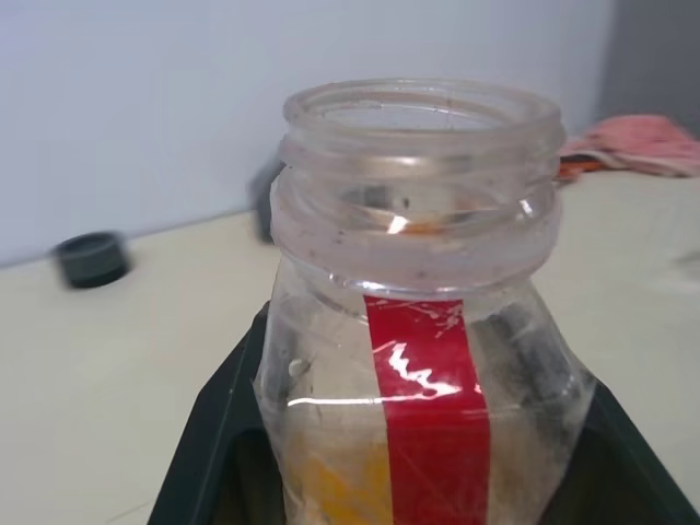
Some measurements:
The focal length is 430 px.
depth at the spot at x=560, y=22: 31 in.
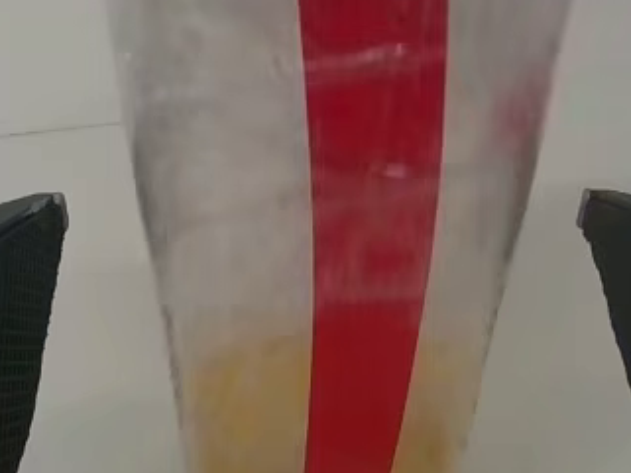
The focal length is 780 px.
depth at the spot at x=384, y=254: 3 in.
